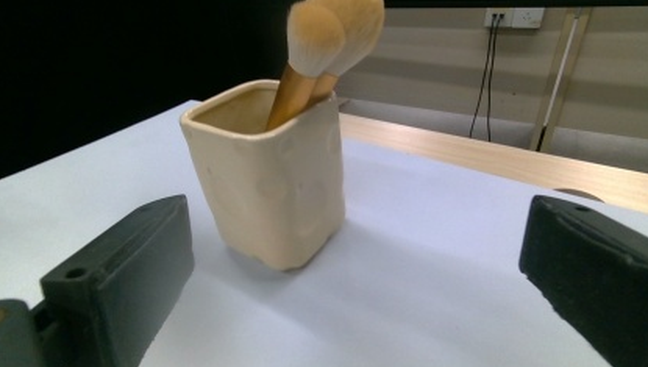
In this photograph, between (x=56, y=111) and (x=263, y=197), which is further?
(x=56, y=111)

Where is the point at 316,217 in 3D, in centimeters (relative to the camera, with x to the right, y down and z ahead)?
(-0.5, 2.3, 22.7)

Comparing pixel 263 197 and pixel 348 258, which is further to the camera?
pixel 348 258

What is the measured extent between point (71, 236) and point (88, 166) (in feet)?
0.470

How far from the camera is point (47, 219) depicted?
1.050 feet

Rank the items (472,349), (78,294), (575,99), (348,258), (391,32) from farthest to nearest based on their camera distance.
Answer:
1. (391,32)
2. (575,99)
3. (348,258)
4. (472,349)
5. (78,294)

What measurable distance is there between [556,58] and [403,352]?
4.194ft

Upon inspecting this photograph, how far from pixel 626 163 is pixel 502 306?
138.0 cm

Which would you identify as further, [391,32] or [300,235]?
[391,32]

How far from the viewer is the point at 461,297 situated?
206mm

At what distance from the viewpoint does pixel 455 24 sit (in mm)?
1215

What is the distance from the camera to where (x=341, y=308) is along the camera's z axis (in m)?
0.209

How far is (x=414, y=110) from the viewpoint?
1.482 m

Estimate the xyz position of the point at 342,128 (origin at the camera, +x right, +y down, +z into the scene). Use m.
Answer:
(0.025, -0.074, 0.464)

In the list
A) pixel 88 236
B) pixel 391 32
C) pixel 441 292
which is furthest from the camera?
pixel 391 32

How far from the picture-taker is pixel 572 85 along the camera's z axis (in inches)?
44.45

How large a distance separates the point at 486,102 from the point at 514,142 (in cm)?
20.3

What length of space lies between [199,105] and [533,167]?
1.068 feet

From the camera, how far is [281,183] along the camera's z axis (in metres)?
0.193

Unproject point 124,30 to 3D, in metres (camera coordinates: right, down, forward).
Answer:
(-0.645, -0.494, 1.087)

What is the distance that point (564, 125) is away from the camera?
1.202 meters

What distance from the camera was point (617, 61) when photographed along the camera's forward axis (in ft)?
3.389

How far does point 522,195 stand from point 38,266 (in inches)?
15.53
